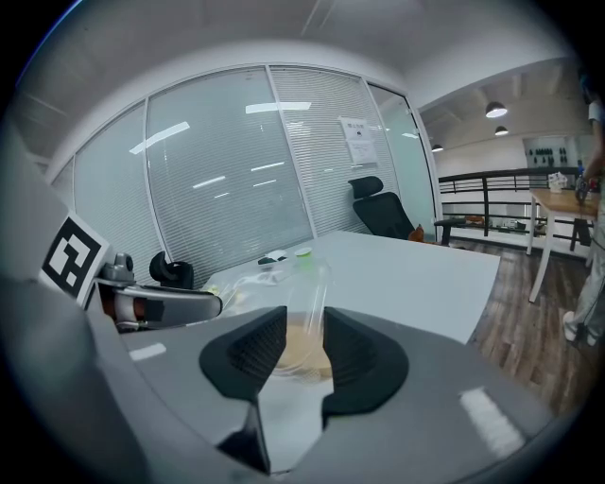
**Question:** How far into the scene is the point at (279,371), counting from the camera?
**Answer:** about 18.9 centimeters

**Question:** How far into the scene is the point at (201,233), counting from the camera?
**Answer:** about 85.3 centimeters

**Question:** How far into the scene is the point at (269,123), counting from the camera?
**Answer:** about 88.3 centimeters

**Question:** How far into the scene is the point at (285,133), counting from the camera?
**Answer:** about 92.7 centimeters

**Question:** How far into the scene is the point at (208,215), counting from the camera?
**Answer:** about 85.3 centimeters

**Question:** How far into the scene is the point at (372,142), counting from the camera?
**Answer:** about 116.9 centimeters

